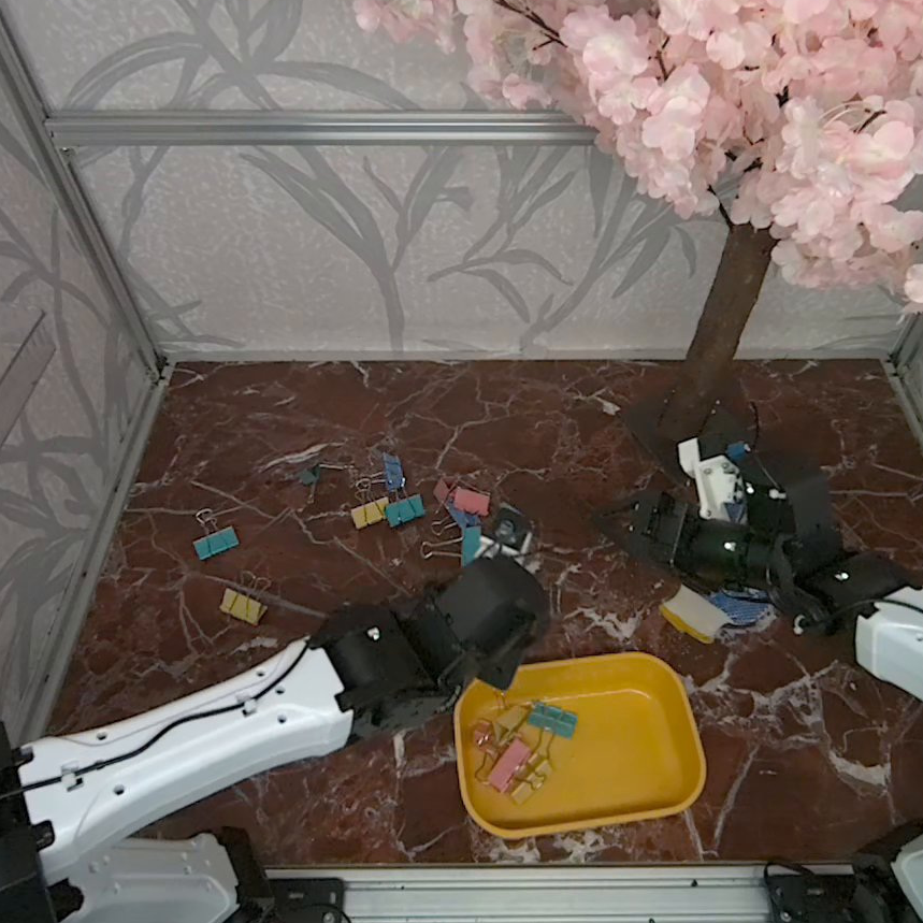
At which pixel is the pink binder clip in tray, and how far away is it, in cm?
(505, 770), 80.1 cm
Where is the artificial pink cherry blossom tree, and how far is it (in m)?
(736, 2), 0.481 m
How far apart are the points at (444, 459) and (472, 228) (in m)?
0.324
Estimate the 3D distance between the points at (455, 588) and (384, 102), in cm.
65.2
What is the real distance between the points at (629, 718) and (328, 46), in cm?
83.8
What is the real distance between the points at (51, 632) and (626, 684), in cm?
71.9
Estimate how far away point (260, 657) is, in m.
0.928
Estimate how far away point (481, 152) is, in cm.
101.8
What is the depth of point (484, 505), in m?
1.044
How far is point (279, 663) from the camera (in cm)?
50.7
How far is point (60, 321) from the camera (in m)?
1.038
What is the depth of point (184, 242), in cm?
111.1
